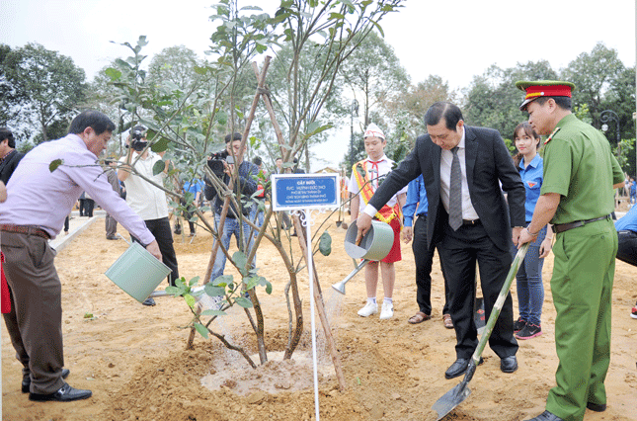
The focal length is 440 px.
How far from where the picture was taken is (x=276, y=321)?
434 centimetres

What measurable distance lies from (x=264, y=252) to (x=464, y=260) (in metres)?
6.18

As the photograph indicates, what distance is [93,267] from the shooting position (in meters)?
7.41

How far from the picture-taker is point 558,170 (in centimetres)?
223

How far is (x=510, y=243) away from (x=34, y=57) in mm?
14347

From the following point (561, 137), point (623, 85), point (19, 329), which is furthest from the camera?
point (623, 85)

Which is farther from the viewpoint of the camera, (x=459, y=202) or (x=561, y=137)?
(x=459, y=202)

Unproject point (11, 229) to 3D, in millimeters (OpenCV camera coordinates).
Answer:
(-1820, 114, 2605)

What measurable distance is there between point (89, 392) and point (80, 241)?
8480mm

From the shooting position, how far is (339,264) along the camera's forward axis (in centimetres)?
746

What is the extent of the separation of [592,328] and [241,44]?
7.71 feet

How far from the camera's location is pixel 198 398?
8.70ft

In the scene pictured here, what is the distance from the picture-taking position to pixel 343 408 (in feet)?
8.27

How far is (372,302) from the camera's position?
14.8 feet

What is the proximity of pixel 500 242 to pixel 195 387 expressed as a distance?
2.19 metres

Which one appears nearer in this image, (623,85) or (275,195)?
(275,195)

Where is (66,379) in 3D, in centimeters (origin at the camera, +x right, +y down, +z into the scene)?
(-177, 119, 309)

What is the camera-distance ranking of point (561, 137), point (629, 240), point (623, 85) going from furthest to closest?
point (623, 85) > point (629, 240) > point (561, 137)

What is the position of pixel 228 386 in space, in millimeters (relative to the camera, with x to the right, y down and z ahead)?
(-578, 1134, 2830)

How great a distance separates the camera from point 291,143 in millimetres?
2639

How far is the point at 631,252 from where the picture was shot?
3.55 meters

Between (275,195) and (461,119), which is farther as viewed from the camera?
(461,119)

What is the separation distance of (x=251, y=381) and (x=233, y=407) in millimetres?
324
